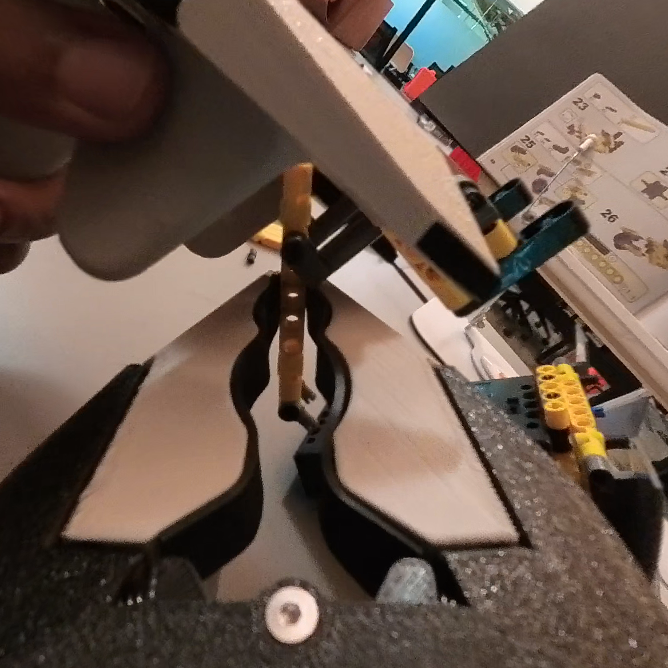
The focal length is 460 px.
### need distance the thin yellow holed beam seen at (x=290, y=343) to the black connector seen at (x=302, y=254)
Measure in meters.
The distance separating the thin yellow holed beam seen at (x=290, y=343) and the black connector seen at (x=302, y=254) is roughly 0.028 meters.

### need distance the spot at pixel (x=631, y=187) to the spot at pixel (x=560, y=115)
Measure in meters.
The distance separating the spot at pixel (x=631, y=187) and the spot at pixel (x=560, y=115) is roughly 0.089 meters.

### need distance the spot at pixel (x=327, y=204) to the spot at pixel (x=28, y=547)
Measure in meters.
The distance separating the spot at pixel (x=327, y=204) and the spot at pixel (x=28, y=547) is roughly 0.124 meters.

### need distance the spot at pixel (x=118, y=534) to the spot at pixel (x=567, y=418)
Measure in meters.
The distance separating the spot at pixel (x=118, y=534) and the spot at pixel (x=567, y=418) is roughly 0.161 meters.

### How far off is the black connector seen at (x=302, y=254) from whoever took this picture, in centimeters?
The camera is separated from the black connector seen at (x=302, y=254) by 12.4 centimeters.

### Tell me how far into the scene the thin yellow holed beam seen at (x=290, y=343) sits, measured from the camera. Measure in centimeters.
The camera sees the thin yellow holed beam seen at (x=290, y=343) at a depth of 13.6 centimeters.

